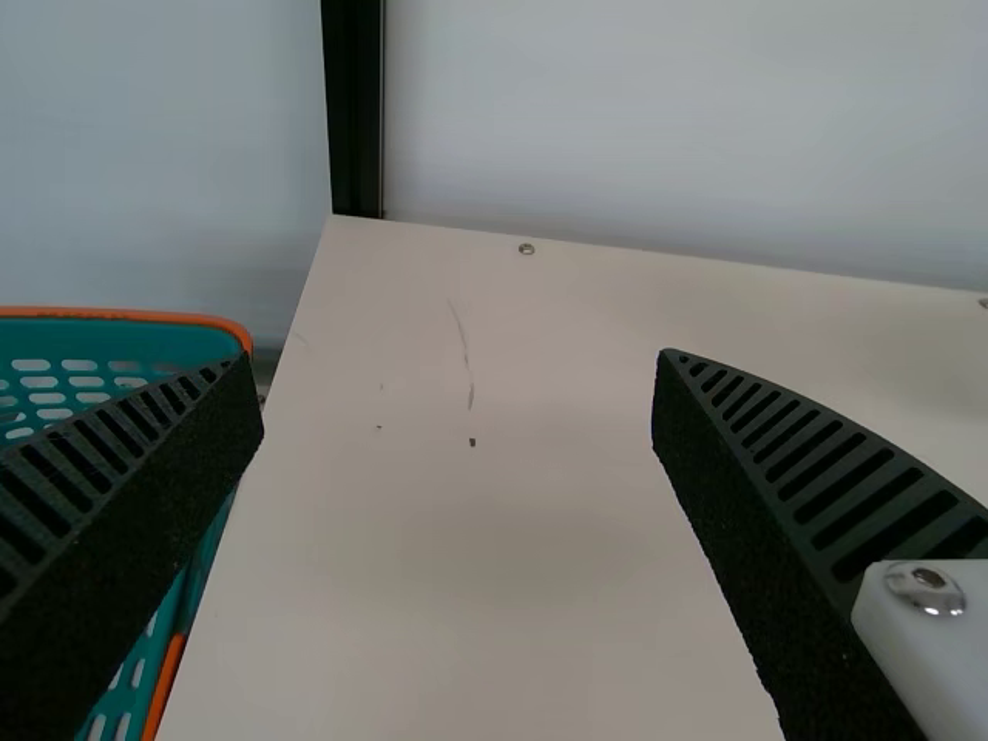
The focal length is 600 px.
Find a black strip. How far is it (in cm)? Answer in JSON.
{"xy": [345, 53], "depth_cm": 42.3}
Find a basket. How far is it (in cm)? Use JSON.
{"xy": [67, 358], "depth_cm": 47.5}
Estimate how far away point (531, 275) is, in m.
0.49
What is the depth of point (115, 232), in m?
0.58
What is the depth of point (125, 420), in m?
0.10
